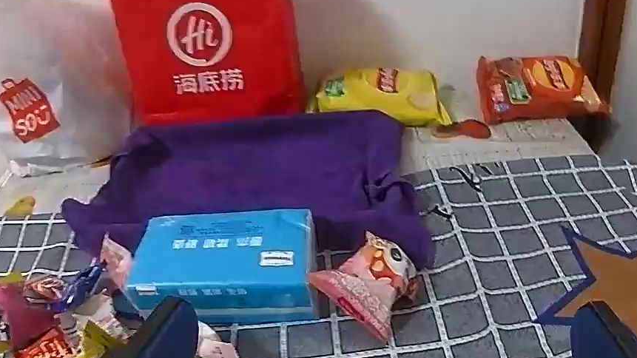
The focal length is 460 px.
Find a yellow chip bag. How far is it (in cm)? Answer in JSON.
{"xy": [406, 96], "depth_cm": 61.1}
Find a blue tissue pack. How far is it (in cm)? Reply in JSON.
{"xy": [242, 266], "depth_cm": 33.8}
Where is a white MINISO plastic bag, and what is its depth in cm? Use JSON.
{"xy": [44, 86], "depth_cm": 46.5}
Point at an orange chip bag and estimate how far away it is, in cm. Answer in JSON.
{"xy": [550, 86], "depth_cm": 62.9}
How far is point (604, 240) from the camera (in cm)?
42.6
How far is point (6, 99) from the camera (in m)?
0.47
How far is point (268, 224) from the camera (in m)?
0.37
